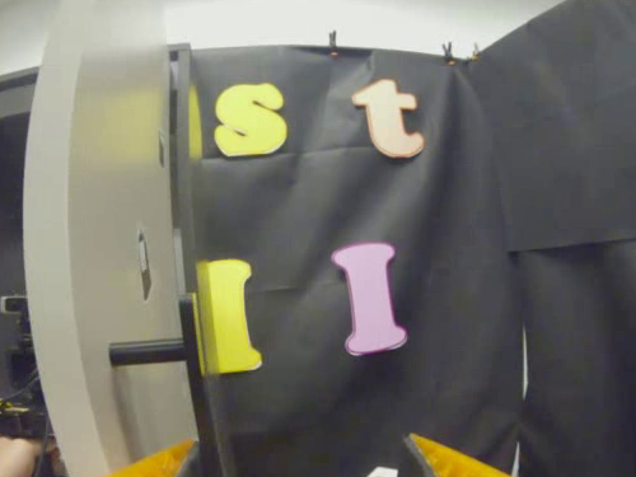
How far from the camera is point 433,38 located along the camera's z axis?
2.676 ft

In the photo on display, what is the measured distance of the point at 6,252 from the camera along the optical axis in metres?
0.56

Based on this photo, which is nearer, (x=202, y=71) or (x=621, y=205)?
(x=621, y=205)

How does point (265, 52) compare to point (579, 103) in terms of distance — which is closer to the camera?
point (579, 103)

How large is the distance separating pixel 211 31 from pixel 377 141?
46.8 centimetres

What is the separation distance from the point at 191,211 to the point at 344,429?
1.735 ft

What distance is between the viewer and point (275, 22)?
79.1cm

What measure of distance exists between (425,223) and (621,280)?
37.8 centimetres

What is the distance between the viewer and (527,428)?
680 mm

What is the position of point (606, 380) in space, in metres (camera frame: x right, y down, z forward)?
(0.530, 0.265, 0.554)

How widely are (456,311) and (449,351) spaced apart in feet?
0.28

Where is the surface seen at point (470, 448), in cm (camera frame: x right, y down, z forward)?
(31.7, 46.3, 67.1)

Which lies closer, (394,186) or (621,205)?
(621,205)

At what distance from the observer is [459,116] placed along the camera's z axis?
77.0 centimetres

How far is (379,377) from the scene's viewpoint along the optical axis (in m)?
0.68

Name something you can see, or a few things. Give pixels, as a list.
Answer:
- white cabinet door (98, 267)

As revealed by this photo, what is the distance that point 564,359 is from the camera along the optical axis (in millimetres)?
632

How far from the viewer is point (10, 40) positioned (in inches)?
28.41
